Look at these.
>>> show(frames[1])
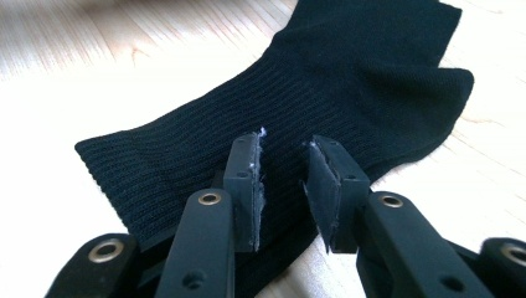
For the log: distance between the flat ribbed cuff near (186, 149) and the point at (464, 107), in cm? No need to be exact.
approximately 14 centimetres
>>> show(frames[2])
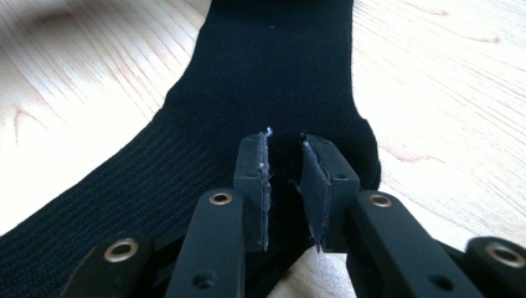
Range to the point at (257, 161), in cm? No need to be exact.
approximately 8 centimetres
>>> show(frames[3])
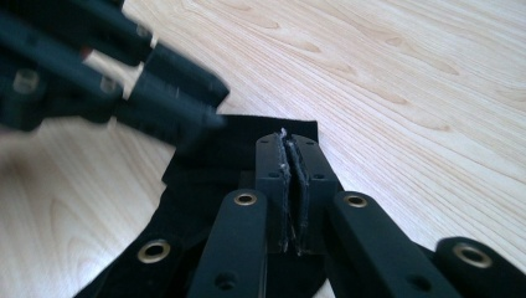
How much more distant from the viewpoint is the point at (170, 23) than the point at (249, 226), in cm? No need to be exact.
approximately 20 centimetres
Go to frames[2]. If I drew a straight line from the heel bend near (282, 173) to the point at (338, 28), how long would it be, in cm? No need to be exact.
approximately 10 centimetres
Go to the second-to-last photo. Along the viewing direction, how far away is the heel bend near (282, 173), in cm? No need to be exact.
approximately 10 centimetres
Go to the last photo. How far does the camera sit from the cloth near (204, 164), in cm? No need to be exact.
approximately 16 centimetres
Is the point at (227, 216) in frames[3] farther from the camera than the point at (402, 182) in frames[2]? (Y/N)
N
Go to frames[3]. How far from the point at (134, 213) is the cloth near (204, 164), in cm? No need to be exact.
approximately 5 centimetres
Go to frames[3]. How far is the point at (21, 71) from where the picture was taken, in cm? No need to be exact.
approximately 8 centimetres
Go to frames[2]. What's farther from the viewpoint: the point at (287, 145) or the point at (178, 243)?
the point at (287, 145)
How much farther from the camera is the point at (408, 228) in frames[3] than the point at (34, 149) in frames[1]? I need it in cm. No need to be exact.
3 centimetres
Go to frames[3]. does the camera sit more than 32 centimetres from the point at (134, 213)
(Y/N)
N
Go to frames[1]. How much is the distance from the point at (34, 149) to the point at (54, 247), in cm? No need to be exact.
approximately 5 centimetres
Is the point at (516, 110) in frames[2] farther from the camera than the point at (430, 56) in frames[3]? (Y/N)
N
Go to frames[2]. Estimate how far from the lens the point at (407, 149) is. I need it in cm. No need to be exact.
approximately 12 centimetres
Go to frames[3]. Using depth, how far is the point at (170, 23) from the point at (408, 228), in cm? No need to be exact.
approximately 26 centimetres
